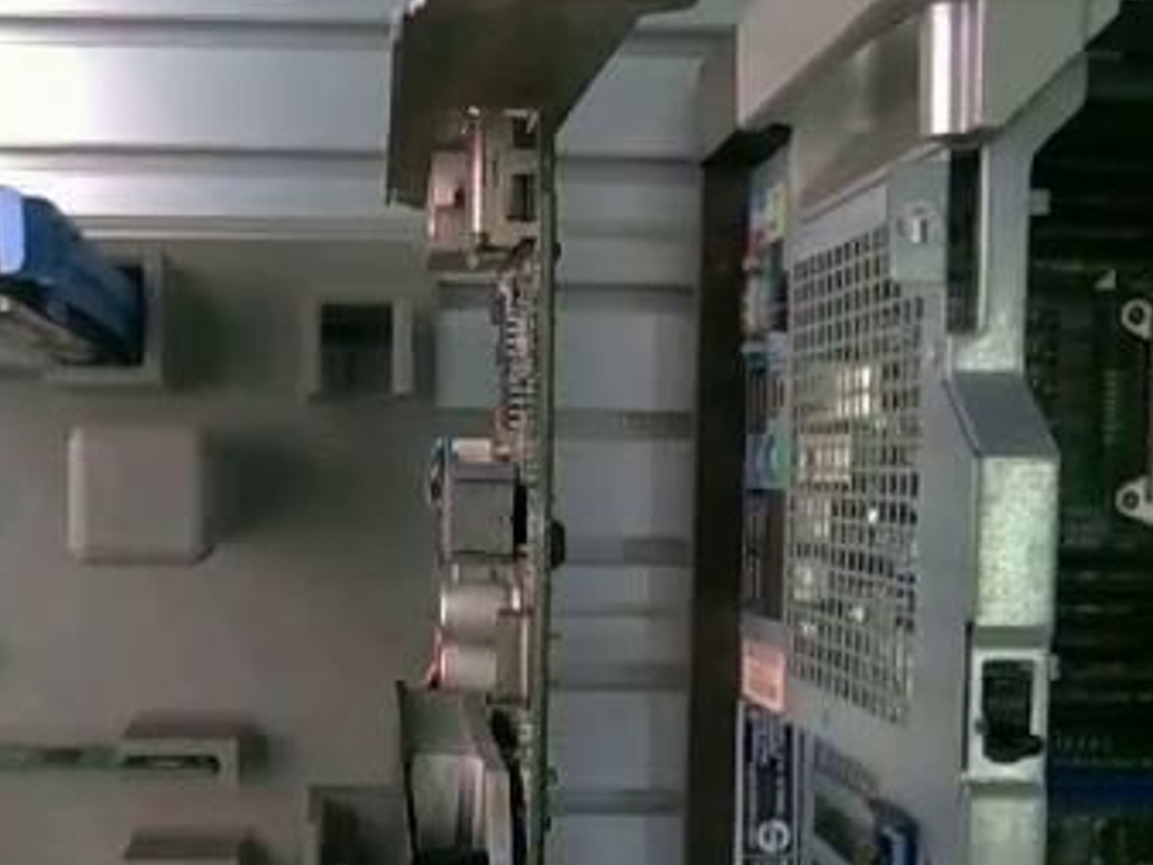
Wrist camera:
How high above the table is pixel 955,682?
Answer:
0.151 m
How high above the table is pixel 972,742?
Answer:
0.155 m
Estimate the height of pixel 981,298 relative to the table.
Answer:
0.141 m
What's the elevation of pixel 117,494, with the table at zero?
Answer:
0.141 m
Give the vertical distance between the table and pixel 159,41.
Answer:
0.000 m
